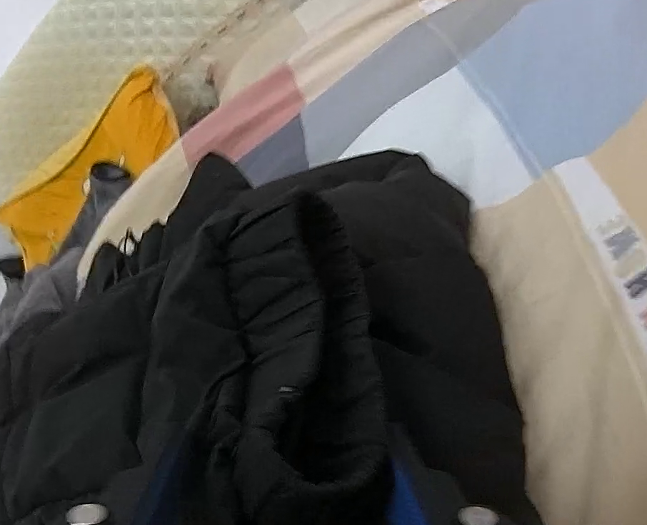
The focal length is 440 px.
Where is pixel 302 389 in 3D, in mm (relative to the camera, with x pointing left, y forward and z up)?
(5, 108, -32)

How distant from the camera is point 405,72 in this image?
39.8 cm

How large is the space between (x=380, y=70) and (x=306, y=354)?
40.0cm

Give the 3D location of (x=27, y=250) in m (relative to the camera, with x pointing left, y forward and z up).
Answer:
(0.784, 0.983, 0.056)

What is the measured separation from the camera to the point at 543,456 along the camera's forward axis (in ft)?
0.492

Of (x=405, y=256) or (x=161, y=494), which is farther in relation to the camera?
(x=405, y=256)

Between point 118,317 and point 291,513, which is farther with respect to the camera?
point 118,317

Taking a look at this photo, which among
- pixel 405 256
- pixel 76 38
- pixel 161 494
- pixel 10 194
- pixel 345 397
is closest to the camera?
pixel 161 494

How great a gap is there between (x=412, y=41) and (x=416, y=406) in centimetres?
42.2

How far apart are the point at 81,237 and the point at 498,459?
2.909ft

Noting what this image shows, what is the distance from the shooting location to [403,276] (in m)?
0.160

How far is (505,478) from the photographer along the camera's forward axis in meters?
0.120

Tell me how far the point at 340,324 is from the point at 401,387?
1.13 inches

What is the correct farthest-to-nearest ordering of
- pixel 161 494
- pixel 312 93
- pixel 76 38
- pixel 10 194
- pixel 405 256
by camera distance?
pixel 10 194, pixel 76 38, pixel 312 93, pixel 405 256, pixel 161 494

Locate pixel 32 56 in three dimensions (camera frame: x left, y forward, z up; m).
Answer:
(0.697, 0.831, 0.547)

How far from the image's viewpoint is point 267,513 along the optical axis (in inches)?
3.53

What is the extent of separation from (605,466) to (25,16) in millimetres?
1330

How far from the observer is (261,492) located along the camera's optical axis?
91 mm

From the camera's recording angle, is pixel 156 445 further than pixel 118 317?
No

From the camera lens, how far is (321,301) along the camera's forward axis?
12.3 centimetres

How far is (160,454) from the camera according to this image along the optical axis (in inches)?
3.59

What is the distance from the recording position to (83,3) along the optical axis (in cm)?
77.9

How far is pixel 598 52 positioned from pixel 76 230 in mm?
921
